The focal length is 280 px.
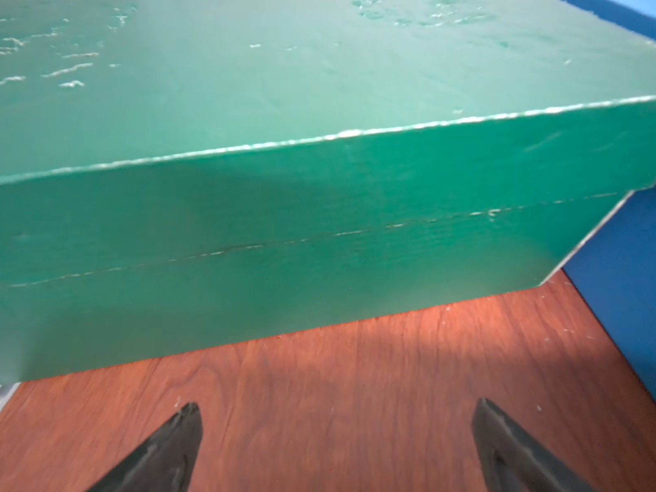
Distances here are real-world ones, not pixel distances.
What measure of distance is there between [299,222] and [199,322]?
8.1 centimetres

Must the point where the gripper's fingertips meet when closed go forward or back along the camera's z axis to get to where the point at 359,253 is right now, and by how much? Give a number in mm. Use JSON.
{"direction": "forward", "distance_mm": 22}

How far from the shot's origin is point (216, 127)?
8.0 centimetres

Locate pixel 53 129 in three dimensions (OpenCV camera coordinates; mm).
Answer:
(-78, -31, 83)

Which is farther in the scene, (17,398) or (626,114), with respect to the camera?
(17,398)

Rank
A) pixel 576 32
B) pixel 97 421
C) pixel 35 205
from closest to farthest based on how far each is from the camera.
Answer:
1. pixel 35 205
2. pixel 576 32
3. pixel 97 421

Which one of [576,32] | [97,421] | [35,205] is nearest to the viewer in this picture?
[35,205]

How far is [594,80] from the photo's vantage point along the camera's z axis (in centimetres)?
8.9

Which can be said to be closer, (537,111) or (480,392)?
(537,111)

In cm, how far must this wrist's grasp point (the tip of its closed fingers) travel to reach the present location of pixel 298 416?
5.8

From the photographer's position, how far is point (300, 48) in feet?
0.37

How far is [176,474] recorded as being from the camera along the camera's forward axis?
8.1cm

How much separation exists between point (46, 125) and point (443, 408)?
7.31 inches

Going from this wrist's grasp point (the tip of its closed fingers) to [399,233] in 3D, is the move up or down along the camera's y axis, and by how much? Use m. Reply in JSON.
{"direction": "up", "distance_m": 0.057}

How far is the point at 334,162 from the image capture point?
0.08 m

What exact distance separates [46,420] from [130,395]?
0.04 metres

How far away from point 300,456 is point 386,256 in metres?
0.10

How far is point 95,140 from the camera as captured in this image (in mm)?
79

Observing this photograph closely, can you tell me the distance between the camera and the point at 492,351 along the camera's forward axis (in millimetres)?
151

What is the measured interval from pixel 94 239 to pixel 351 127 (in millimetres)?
85

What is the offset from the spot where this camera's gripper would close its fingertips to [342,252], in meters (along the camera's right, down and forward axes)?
(0.001, -0.049, 0.020)

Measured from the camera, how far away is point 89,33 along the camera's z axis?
129mm

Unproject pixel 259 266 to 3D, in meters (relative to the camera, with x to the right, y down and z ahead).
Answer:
(-0.028, 0.008, 0.113)

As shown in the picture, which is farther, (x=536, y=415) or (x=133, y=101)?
(x=536, y=415)

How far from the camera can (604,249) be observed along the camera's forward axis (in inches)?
6.09

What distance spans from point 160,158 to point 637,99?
14.0 cm

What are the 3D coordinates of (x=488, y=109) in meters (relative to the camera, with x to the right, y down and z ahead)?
(0.048, -0.038, 0.081)
